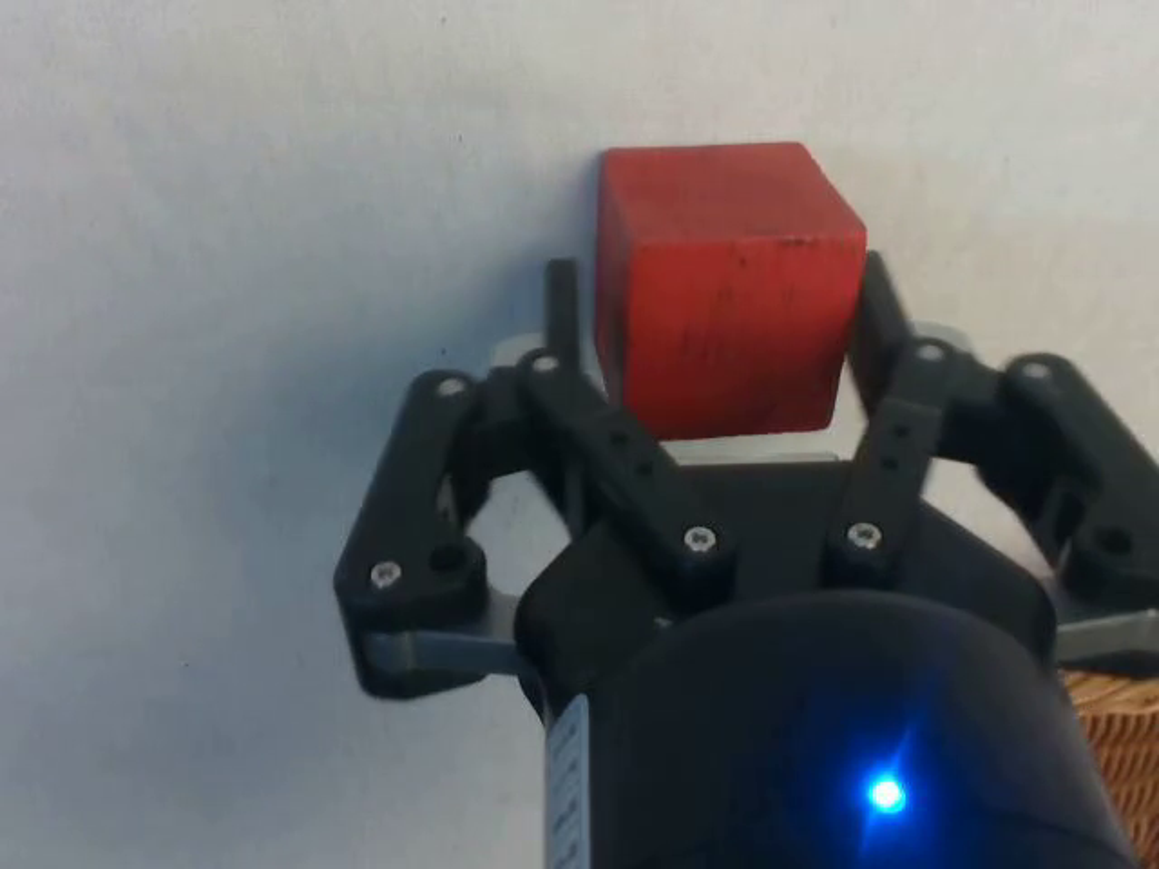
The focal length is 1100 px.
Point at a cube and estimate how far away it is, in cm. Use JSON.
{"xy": [725, 290], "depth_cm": 21.5}
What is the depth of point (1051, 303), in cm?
29.4
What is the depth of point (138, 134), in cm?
24.4
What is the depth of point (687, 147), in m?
0.26
